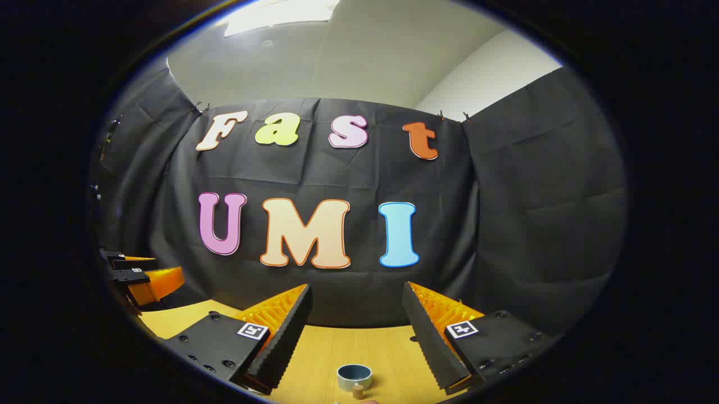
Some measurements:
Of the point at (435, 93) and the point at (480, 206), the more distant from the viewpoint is the point at (435, 93).
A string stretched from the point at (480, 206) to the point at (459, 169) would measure 0.257 metres.
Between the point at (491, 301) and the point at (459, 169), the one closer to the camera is the point at (491, 301).
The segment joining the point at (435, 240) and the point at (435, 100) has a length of 1.861 metres.
